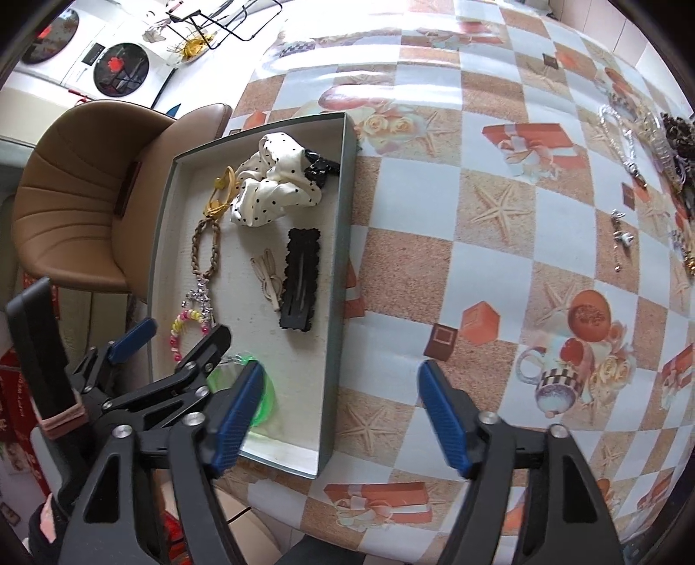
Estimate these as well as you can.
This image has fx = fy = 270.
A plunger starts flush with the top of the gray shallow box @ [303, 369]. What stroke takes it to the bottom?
Approx. 0.028 meters.
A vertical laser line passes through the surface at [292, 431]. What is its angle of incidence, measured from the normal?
Approx. 2 deg.
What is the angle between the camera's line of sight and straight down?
Approx. 17 deg.
